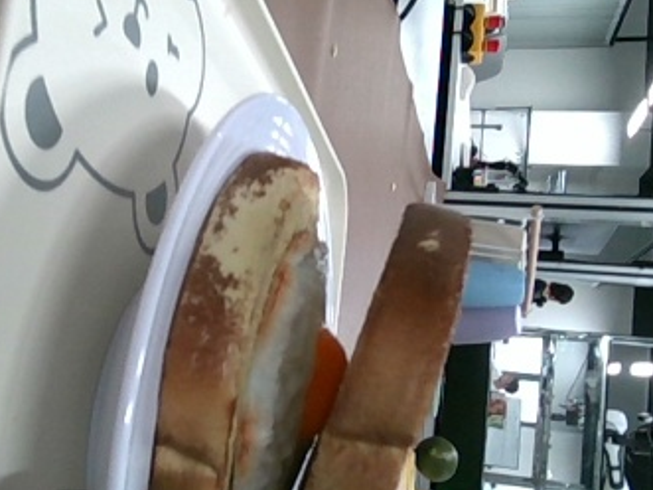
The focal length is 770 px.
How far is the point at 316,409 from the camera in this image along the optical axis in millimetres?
211

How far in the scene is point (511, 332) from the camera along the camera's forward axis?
4.173 ft

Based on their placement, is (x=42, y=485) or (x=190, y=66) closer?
(x=42, y=485)

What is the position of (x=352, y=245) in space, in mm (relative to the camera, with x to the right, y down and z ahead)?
(19, 1, 620)

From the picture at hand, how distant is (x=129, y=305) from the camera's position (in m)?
0.223

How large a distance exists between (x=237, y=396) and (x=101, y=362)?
0.176 feet

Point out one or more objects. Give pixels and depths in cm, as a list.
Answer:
- egg slice (279, 364): 20.1 cm

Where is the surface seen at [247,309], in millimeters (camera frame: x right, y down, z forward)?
(-19, 15, 183)

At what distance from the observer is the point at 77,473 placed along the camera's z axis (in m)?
0.199

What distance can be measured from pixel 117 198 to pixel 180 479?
8.5cm

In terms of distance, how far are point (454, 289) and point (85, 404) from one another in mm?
103

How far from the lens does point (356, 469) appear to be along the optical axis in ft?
0.611

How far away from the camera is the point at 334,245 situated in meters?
0.510

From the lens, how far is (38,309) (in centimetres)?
17.7

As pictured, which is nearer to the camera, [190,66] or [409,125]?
[190,66]

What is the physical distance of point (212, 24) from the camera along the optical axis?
28.1 cm

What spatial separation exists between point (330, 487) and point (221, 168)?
8.6 cm

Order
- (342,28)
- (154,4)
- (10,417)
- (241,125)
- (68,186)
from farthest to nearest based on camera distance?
(342,28) → (154,4) → (241,125) → (68,186) → (10,417)
